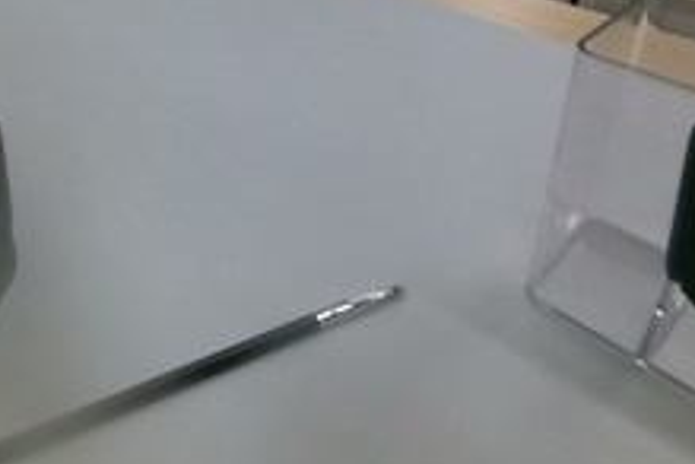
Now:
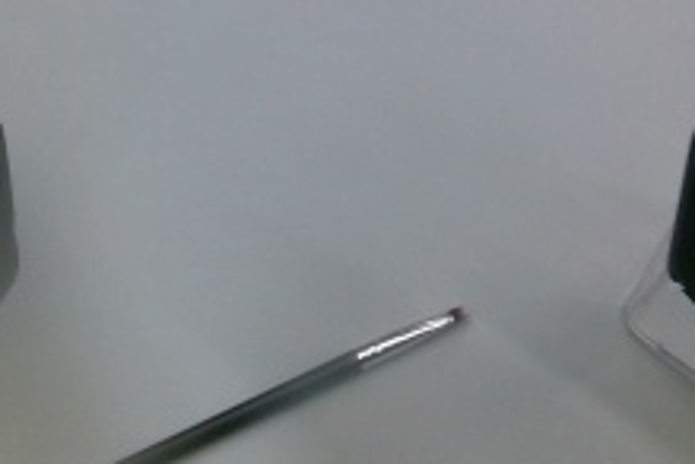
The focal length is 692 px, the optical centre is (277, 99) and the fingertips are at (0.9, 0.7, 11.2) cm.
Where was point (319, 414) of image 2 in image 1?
[285, 361]
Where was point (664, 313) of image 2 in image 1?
[558, 285]
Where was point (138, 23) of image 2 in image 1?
[131, 94]
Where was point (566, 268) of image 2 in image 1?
[481, 258]
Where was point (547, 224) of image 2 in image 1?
[466, 228]
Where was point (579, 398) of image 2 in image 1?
[491, 345]
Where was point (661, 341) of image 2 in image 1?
[555, 304]
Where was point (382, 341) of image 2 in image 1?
[336, 307]
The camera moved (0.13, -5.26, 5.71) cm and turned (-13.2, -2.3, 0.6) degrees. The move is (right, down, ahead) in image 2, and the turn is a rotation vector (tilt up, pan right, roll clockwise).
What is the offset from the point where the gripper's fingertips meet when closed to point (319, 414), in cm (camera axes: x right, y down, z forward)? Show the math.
Match in image 1: (285, 361)
Lens distortion: small
Without the rotation = (285, 361) rotated by (13.2, 2.3, -0.6) degrees = (313, 191)
Disparity in y = 191 - 414 = -223 px
Pixels from centre = 191 - 99 = 92 px
Depth = (focal length * move down - pixels from centre * move ahead) / disparity = (692 * (-5.26) - 92 * 5.71) / (-223) = (-3639.92 - 525.32) / (-223) = -4165.24 / (-223) = 18.7 cm
Right of the camera = (x - centre x) * depth / focal length = (319 - 277) * 18.7 / 692 = 1.1 cm
Down from the camera = (y - centre y) * depth / focal length = (414 - 99) * 18.7 / 692 = 8.5 cm
Offset = (right, down, depth) - fingertips = (1.1, 8.5, 18.7) - (0.9, 0.7, 11.2) = (0.2, 7.8, 7.5) cm
Between the fingers? no
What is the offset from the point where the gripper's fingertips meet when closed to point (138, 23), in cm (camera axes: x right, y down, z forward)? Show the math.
Match in image 1: (131, 94)
Lens distortion: small
Without the rotation = (131, 94) rotated by (13.2, 2.3, -0.6) degrees = (155, -66)
Disparity in y = -66 - 23 = -89 px
Pixels from centre = -66 - 99 = -165 px
Depth = (focal length * move down - pixels from centre * move ahead) / disparity = (692 * (-5.26) - (-165) * 5.71) / (-89) = (-3639.92 - (-942.15)) / (-89) = -2697.77 / (-89) = 30.3 cm
Right of the camera = (x - centre x) * depth / focal length = (138 - 277) * 30.3 / 692 = -6.1 cm
Down from the camera = (y - centre y) * depth / focal length = (23 - 99) * 30.3 / 692 = -3.3 cm
Offset = (right, down, depth) - fingertips = (-6.1, -3.3, 30.3) - (0.9, 0.7, 11.2) = (-7.0, -4.0, 19.1) cm
Between the fingers? no
